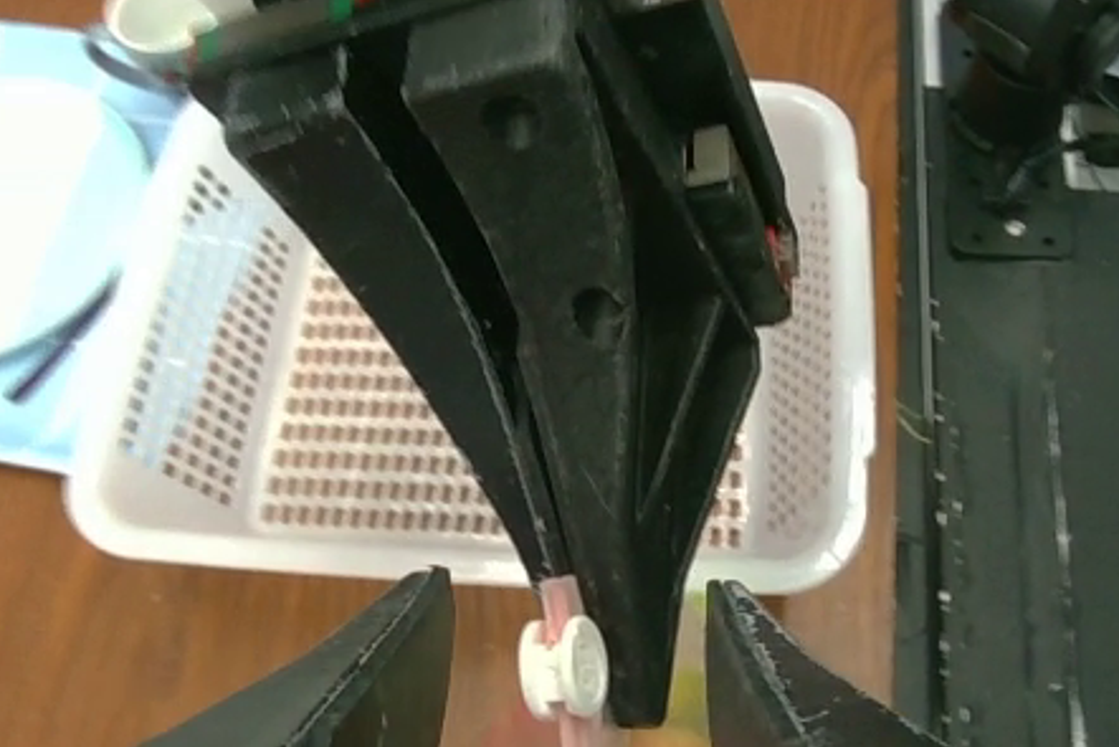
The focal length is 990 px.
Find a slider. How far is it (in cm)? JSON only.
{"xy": [555, 669], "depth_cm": 15.3}
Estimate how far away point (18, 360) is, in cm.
57.0
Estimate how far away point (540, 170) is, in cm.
13.0
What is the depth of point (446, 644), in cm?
14.6
